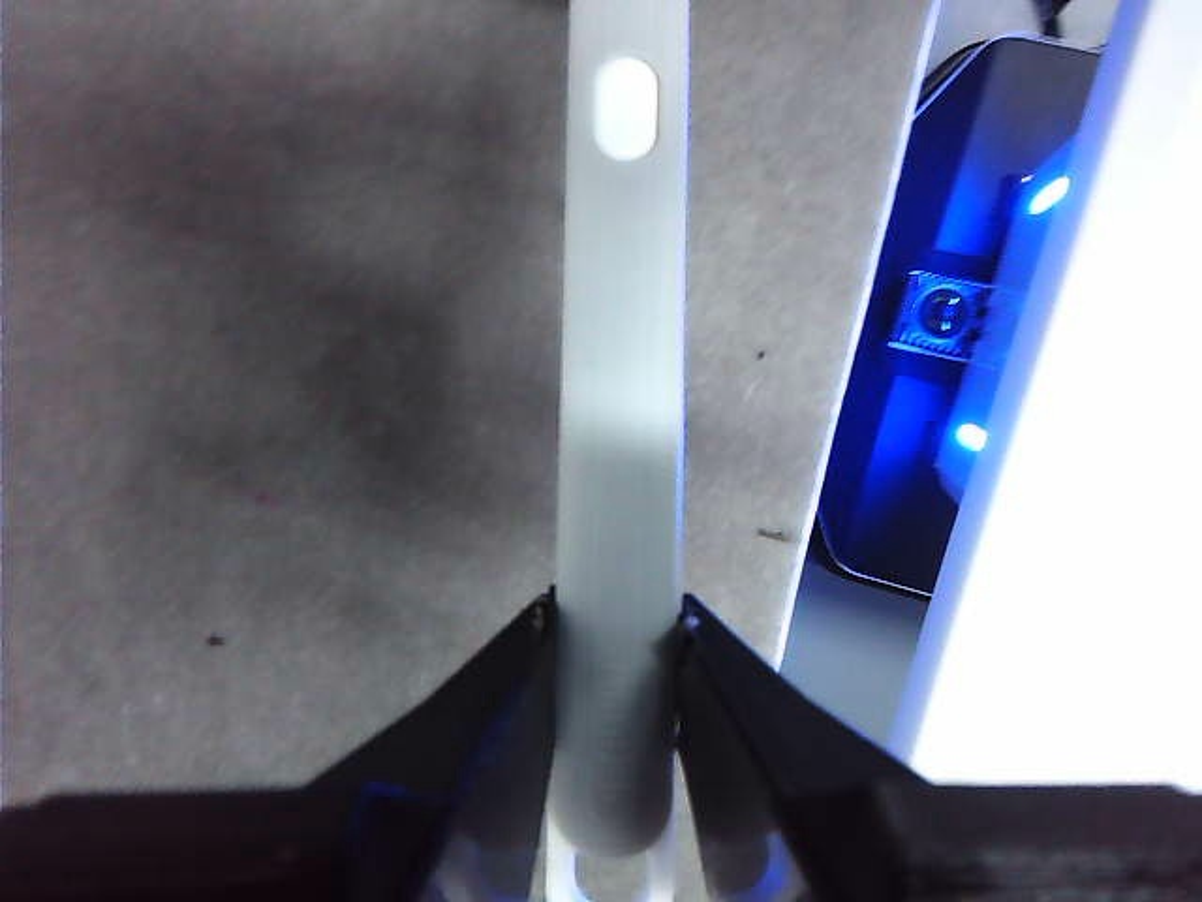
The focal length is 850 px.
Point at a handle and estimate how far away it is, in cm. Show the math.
Location: (620, 376)
Edges: (560, 448), (682, 451)
Size in the image = √((682 - 560)² + (451 - 448)²) = 122 px
Actual size ≈ 1.7 cm
Distance = focal length × actual size / size in the image = 850 × 1.7 / 122 = 11.8 cm
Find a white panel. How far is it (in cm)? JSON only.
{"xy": [1071, 566], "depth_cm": 21.7}
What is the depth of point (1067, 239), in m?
0.21
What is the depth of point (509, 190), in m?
0.22
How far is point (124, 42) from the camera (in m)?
0.23
